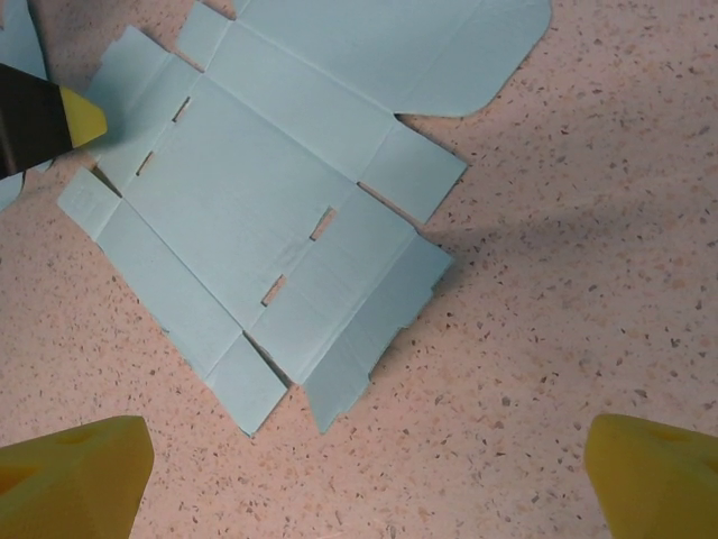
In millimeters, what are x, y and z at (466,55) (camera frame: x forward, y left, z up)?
(222, -54, 111)

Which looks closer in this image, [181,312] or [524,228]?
[524,228]

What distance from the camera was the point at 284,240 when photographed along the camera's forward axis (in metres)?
0.245

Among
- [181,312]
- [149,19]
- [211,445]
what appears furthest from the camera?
[149,19]

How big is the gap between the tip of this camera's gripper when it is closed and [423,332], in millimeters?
115

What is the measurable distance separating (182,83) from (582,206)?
0.880 ft

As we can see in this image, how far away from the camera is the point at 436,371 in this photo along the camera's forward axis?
199 mm

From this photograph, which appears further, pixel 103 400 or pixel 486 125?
pixel 103 400

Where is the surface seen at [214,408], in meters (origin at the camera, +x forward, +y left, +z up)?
(0.242, 0.081, -0.074)

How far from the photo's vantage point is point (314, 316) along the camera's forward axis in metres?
0.228

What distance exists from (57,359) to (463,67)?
1.046 ft

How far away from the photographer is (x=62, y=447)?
7.6 centimetres

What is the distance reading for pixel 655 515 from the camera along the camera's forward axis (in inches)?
2.87

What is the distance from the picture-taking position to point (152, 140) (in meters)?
0.304

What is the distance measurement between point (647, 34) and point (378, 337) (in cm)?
18.0

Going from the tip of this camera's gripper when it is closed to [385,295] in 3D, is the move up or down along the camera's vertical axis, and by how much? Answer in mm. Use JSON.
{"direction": "up", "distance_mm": 24}

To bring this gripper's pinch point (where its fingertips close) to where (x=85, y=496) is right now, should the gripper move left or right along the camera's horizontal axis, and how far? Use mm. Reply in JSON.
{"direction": "left", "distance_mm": 49}

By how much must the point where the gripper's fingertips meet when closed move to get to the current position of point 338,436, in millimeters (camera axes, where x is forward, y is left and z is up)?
(118, 12, -43)

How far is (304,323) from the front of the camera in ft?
0.754

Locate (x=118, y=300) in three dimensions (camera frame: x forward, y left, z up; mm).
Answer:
(288, 160, -17)

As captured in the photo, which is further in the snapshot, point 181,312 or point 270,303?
point 181,312

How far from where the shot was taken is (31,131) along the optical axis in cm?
24.5

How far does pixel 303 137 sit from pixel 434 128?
0.077 m

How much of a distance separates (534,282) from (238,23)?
254 millimetres

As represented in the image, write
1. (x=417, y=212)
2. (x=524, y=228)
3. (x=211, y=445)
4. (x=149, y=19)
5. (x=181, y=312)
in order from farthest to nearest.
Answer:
(x=149, y=19), (x=181, y=312), (x=211, y=445), (x=417, y=212), (x=524, y=228)

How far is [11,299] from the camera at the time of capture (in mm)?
334

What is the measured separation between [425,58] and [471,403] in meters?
0.175
